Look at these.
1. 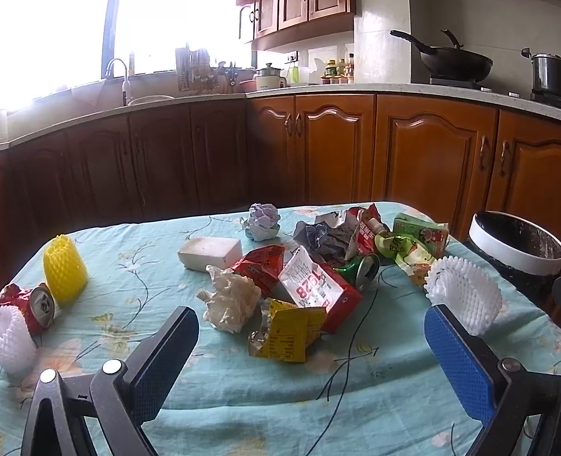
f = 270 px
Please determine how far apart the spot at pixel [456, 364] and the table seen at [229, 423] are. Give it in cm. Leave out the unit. 17.5
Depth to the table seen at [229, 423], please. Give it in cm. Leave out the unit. 17.1
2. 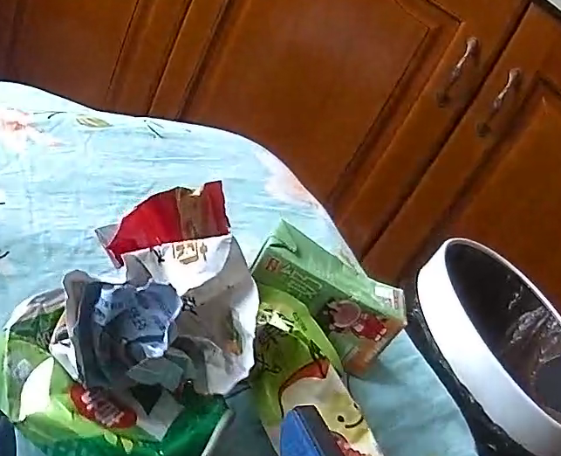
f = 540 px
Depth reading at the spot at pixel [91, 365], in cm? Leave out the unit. 16.3
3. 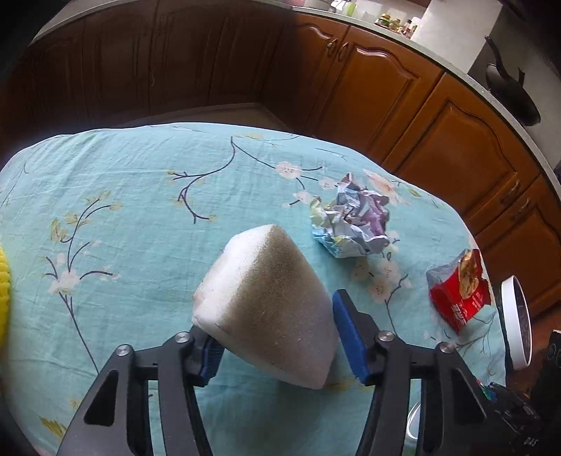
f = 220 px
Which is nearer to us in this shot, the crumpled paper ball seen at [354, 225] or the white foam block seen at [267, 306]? white foam block
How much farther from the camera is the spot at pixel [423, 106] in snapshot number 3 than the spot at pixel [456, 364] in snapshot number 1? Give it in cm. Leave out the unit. 46.2
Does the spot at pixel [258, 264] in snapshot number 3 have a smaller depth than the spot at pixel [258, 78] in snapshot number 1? Yep
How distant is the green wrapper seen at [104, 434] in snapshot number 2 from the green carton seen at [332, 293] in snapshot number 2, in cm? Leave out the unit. 15.2
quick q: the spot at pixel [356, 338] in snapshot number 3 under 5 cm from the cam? Nope
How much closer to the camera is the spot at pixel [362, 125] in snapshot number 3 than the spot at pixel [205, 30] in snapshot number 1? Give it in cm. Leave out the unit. 96.8
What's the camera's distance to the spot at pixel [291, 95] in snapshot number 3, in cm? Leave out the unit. 98.5
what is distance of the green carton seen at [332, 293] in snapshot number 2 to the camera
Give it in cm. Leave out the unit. 28.2
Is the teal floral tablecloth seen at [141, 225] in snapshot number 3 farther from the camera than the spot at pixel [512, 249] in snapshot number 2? Nope
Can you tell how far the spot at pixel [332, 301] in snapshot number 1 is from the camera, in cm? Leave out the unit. 24.3
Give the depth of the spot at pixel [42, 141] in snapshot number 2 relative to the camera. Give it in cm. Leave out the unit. 33.6
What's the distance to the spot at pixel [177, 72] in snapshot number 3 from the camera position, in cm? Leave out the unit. 73.1
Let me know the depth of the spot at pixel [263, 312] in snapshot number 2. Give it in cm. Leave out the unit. 25.9
